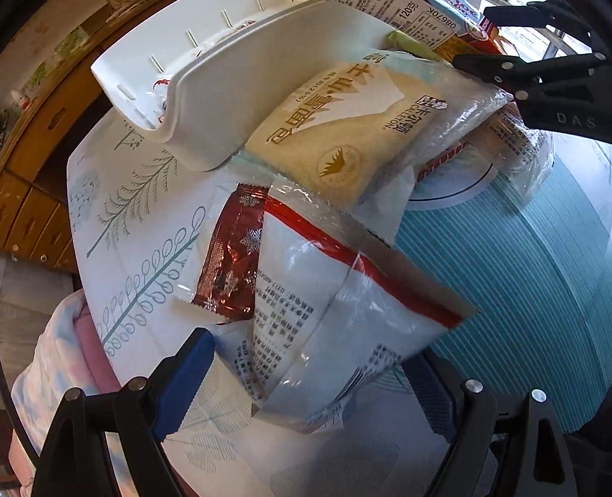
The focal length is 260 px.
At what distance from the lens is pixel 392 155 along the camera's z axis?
0.342 feet

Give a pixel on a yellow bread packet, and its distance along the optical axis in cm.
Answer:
[338,134], 11.7 cm

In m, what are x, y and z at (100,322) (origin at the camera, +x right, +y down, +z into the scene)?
(-0.172, 0.059, 0.158)

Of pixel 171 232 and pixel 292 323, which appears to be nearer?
pixel 292 323

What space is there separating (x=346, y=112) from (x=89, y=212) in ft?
0.838

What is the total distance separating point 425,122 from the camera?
0.329 feet

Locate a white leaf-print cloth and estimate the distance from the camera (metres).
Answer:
(138, 230), 0.173 metres

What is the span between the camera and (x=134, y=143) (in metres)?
0.207

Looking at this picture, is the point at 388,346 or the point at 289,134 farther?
the point at 289,134

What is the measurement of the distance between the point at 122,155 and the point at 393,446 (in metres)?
0.335

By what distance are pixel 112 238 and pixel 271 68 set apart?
0.601ft

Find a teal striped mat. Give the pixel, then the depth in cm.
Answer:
(514, 272), 12.5 cm

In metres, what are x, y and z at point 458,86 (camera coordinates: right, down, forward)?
(0.092, -0.100, 0.113)

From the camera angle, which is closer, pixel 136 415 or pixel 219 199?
pixel 136 415

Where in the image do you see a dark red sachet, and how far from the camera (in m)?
(234, 255), 0.137 m

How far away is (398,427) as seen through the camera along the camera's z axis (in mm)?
111

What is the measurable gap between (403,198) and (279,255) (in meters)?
0.061

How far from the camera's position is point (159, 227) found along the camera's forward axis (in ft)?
0.555

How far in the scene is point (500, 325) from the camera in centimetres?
11.8

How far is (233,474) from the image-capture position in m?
0.113

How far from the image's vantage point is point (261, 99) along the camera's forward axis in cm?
14.9
